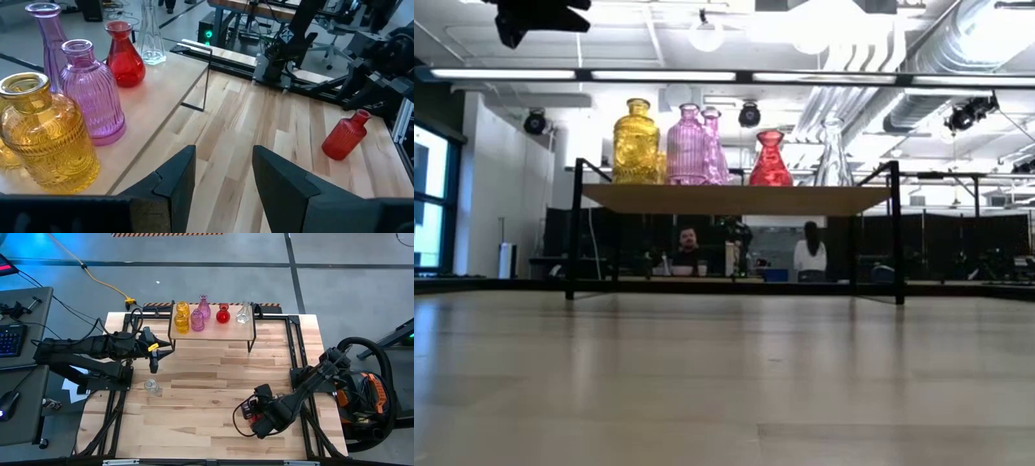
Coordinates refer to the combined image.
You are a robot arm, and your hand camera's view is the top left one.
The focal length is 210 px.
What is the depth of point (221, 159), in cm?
46.8
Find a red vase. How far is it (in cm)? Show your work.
Location: (344, 133)
Opposite edges: (328, 156), (366, 111)
Apparent span = √((366 - 328)² + (156 - 111)²) = 59 px
True span ≈ 13.1 cm
Depth = focal length · true span / apparent span = 210 · 13.1 / 59 = 46.6 cm
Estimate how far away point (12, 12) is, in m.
2.941
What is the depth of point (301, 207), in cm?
6.3
